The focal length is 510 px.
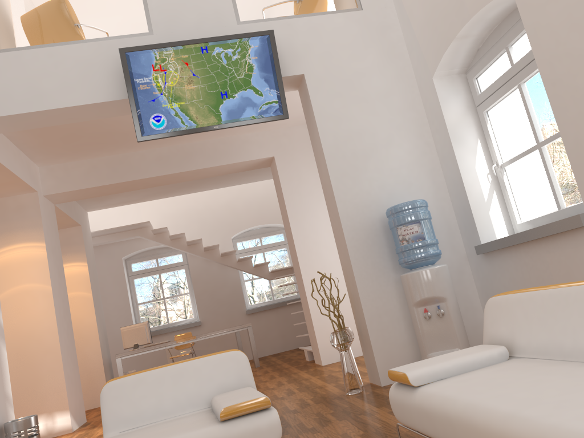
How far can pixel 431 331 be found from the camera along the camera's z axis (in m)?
4.20

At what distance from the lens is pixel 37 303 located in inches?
244

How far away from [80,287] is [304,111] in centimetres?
540

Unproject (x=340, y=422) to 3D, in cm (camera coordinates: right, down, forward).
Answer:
(33, 140, 347)

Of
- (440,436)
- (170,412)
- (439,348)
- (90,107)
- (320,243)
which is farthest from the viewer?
(320,243)

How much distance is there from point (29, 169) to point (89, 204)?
2.66m

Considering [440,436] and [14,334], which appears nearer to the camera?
[440,436]

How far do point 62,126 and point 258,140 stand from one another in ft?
8.65

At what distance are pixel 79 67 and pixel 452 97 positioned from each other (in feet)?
11.3

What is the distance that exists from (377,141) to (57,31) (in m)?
3.15

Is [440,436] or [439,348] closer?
[440,436]

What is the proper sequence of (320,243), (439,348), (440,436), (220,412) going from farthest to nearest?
1. (320,243)
2. (439,348)
3. (220,412)
4. (440,436)

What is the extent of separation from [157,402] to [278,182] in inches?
184

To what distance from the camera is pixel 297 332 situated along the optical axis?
10718 millimetres

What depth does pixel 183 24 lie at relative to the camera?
190 inches

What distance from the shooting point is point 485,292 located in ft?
15.0

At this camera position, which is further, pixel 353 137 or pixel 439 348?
pixel 353 137

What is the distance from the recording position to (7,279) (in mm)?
6212

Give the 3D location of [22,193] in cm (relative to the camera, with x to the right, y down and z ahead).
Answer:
(-341, -33, 640)

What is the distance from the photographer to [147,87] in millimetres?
4461

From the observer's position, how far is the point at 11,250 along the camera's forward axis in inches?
248

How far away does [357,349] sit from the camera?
22.6 ft

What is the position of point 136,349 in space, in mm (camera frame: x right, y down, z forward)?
(-2532, 2125, 8211)
